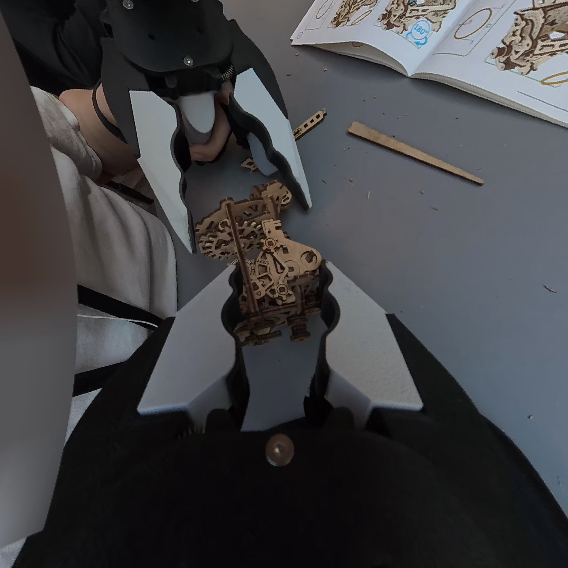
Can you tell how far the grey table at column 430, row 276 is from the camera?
About 14.4 centimetres.
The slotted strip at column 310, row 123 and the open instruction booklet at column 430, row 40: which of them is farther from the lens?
I think the slotted strip.
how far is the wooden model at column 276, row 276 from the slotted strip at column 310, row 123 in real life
Approximately 15.7 centimetres.
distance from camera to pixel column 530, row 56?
Looks like 13.1 centimetres.
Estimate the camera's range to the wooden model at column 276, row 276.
Estimated at 13.9 centimetres.
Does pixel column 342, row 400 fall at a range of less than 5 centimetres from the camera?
no
